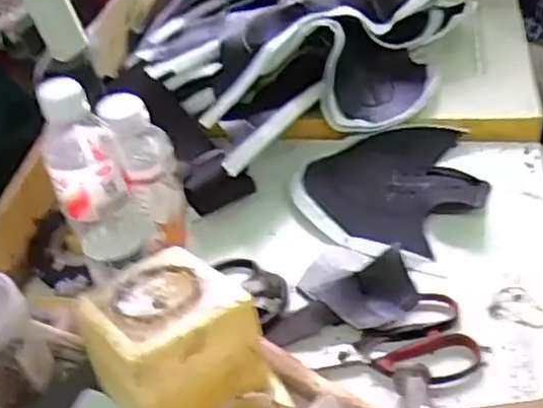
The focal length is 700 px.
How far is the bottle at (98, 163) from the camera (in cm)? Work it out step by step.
Edge pixels: (44, 80), (128, 263)
Physical size ≈ 17.2 cm
Size in pixels = √((128 - 44)² + (263 - 80)²) = 201 px
Distance = focal length × physical size / size in pixels = 700 × 17.2 / 201 = 59.9 cm
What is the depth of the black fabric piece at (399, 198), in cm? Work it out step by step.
Edge pixels: (292, 192), (490, 192)
Physical size ≈ 22.1 cm
Size in pixels = 490 - 292 = 198 px
Distance = focal length × physical size / size in pixels = 700 × 22.1 / 198 = 78.1 cm
